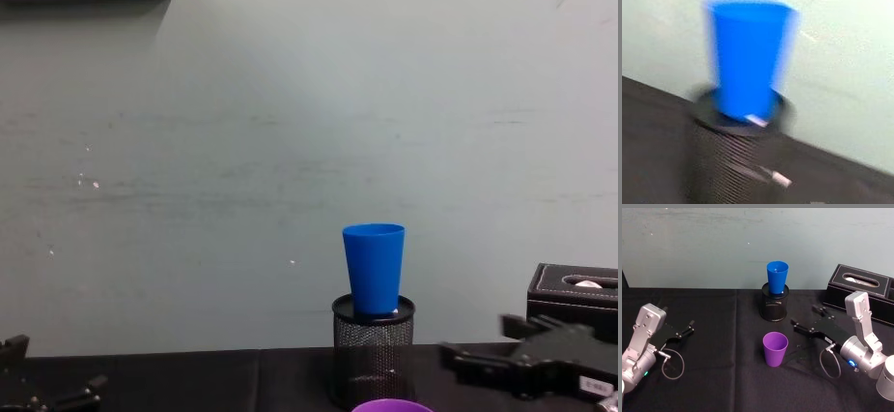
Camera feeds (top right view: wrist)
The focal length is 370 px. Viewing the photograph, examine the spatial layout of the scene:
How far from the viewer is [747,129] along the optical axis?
0.269m

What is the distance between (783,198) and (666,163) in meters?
0.124

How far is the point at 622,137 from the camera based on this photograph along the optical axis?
0.409 m

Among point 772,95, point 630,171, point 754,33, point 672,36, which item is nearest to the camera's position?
point 754,33

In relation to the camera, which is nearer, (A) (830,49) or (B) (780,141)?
(B) (780,141)

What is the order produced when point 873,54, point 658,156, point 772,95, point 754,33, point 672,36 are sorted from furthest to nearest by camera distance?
point 672,36
point 873,54
point 658,156
point 772,95
point 754,33

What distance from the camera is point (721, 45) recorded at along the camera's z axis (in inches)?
10.09

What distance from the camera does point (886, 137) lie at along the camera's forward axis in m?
0.673

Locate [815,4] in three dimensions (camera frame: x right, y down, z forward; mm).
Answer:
(96, -168, 644)

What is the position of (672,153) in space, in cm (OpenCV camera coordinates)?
(-9.3, 5.6, 39.3)

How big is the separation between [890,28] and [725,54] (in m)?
0.418

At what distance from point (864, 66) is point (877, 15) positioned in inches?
3.43

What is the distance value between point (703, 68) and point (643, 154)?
0.463m

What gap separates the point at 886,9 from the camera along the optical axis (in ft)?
1.945

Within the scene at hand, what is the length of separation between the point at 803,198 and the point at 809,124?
1.297ft

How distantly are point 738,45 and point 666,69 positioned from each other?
2.223 feet

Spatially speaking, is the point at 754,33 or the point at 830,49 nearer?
the point at 754,33

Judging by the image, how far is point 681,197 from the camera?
0.335m

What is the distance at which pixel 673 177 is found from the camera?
35.8 cm

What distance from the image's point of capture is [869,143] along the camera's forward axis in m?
0.694

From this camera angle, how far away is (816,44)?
0.670m

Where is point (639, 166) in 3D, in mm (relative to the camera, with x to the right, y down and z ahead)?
(-122, 67, 367)

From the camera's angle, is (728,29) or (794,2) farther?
(794,2)
